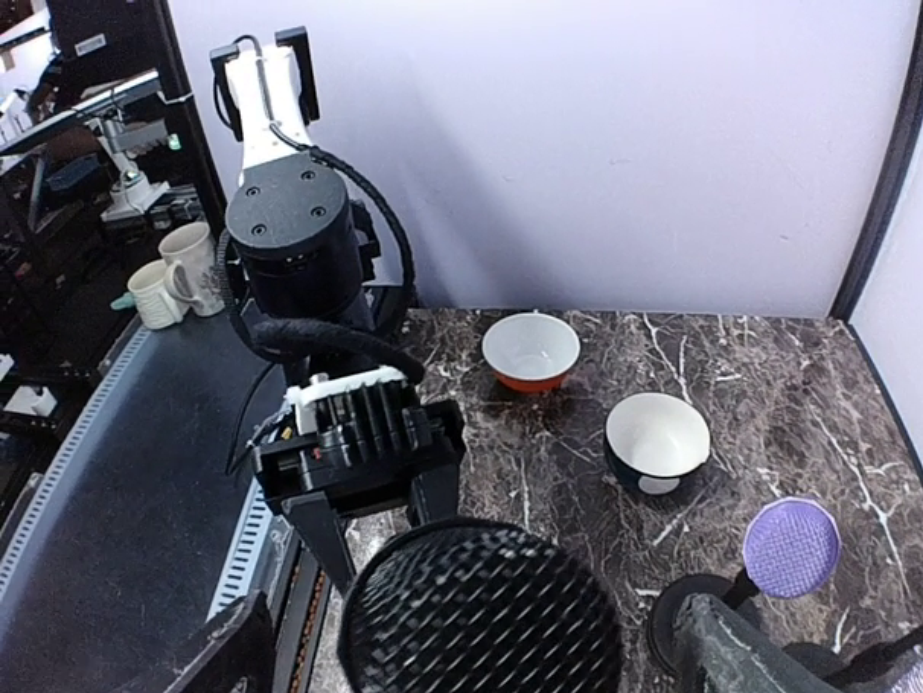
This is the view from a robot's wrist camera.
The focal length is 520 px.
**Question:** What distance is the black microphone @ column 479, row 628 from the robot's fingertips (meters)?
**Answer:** 0.024m

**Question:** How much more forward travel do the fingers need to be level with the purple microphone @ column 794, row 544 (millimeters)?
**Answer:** 75mm

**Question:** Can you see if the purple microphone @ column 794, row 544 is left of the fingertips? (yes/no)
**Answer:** no

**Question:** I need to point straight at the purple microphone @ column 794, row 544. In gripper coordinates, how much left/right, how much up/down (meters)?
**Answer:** right: 0.138m and down: 0.063m

